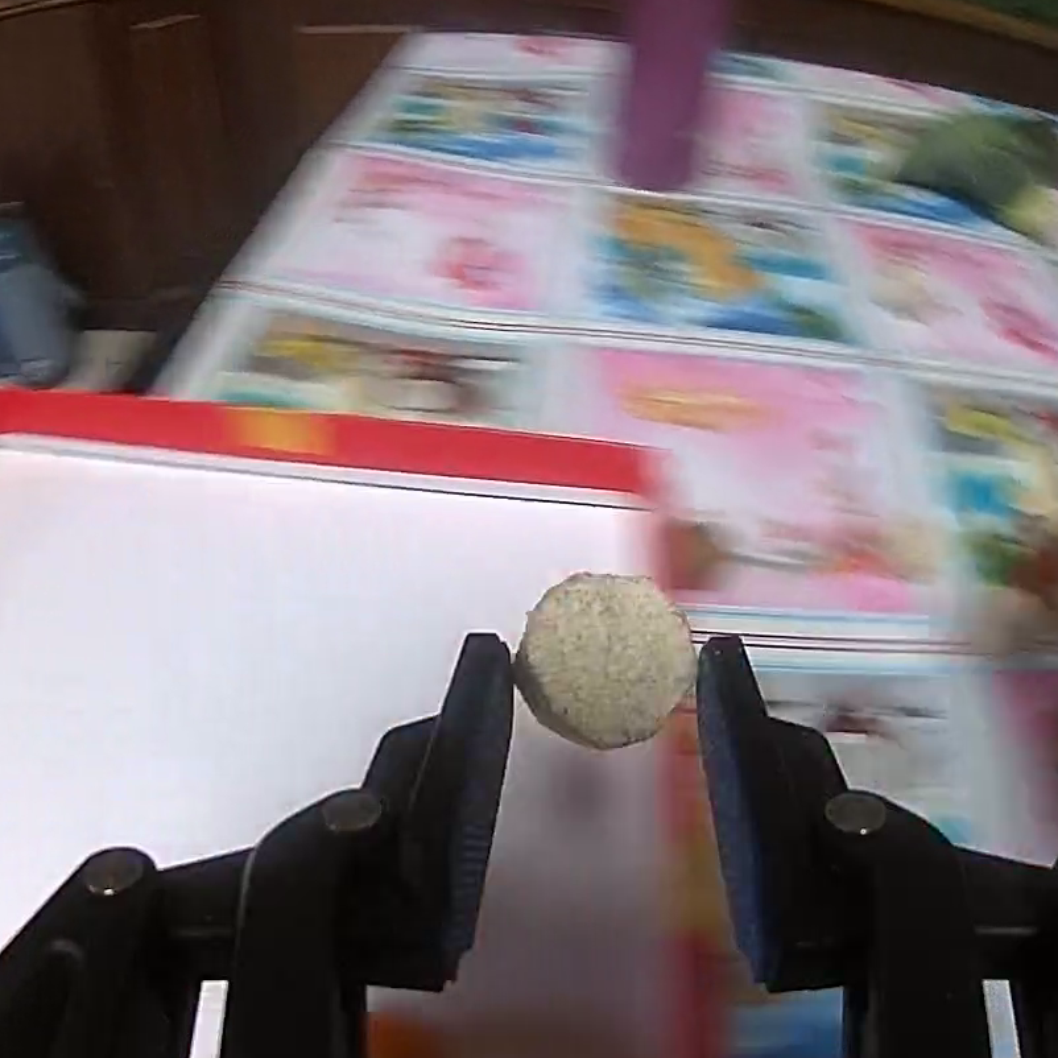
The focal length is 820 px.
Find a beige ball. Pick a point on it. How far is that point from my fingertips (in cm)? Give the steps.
Where the fingertips would meet: at (602, 659), depth ≈ 13.1 cm
Beige ball: at (608, 660), depth ≈ 11.7 cm
Forward = object depth - fingertip depth = 11.7 - 13.1 = -1.4 cm
Right of the fingertips ≈ 0.1 cm
Down from the fingertips ≈ -0.4 cm
Distance = sqrt(forward^2 + right^2 + down^2) = sqrt((-1.4)^2 + 0.1^2 + (-0.4)^2) = 1.5 cm
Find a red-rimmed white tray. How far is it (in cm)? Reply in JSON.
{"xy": [110, 618], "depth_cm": 21.4}
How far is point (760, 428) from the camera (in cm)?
32.1
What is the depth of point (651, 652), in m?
0.117
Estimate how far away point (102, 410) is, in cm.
24.5
